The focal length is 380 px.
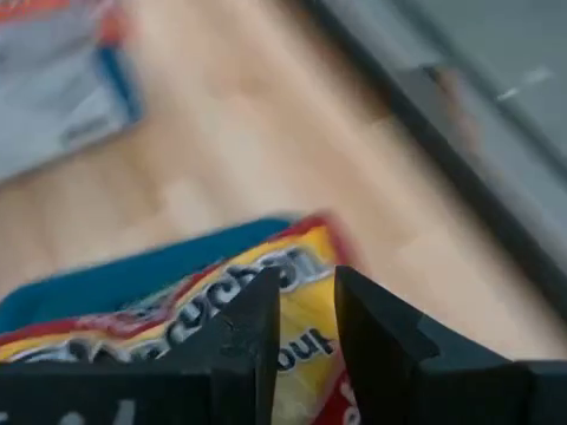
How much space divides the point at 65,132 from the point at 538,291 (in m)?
0.293

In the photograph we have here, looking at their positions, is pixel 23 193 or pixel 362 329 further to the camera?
pixel 23 193

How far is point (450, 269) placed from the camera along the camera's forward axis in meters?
0.241

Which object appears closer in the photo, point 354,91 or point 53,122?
point 53,122

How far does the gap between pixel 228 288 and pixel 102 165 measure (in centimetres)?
14.9

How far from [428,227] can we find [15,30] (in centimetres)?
23.7

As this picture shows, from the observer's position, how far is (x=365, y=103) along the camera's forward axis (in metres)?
0.284

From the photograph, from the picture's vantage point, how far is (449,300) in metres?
0.232

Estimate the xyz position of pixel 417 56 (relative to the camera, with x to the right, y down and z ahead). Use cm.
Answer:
(11.8, -13.8, 33.8)

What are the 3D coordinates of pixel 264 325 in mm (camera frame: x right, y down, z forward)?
(-4, 21, 71)

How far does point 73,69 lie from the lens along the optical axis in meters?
0.165

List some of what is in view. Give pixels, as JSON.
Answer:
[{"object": "red-and-yellow packet", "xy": [304, 322]}]

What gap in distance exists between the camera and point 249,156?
10.07 inches

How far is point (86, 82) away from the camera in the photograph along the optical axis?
17.5cm

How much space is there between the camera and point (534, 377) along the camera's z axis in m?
0.038

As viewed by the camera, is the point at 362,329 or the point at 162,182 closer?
the point at 362,329

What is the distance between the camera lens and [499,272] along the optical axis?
244 millimetres

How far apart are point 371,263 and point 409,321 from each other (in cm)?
16.7
